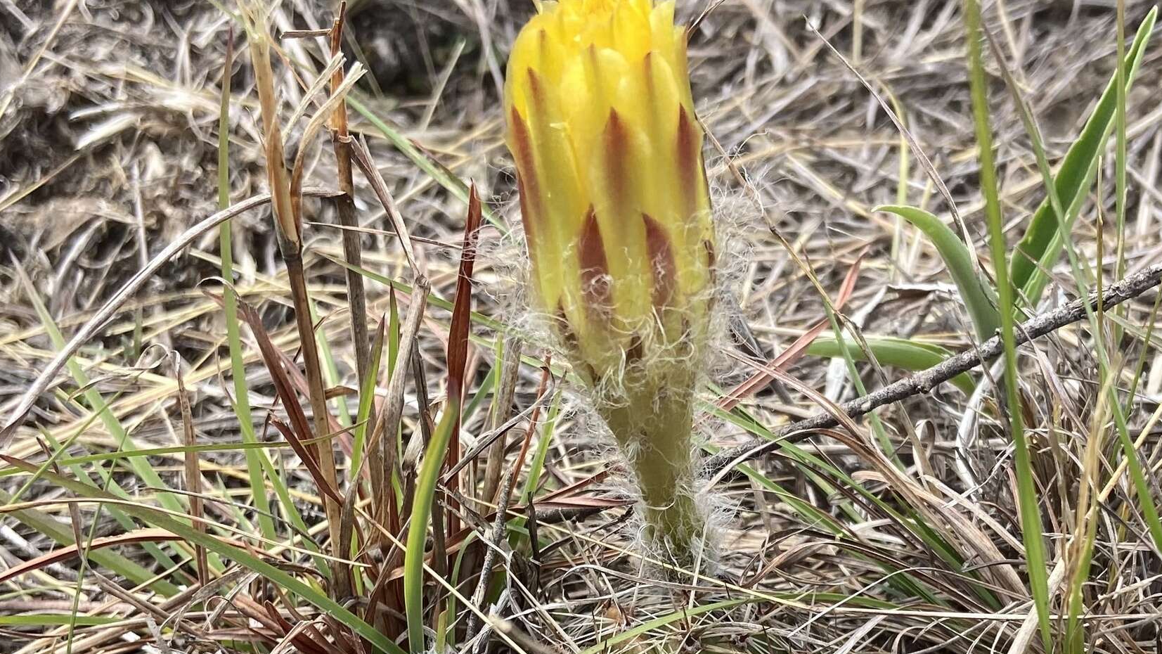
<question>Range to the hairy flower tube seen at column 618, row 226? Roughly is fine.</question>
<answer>~22 centimetres</answer>
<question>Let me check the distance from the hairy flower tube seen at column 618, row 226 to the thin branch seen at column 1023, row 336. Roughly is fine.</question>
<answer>~8 centimetres</answer>
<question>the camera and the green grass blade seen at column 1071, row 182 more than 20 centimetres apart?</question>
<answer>yes</answer>
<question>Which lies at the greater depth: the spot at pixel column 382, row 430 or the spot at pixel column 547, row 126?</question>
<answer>the spot at pixel column 382, row 430</answer>
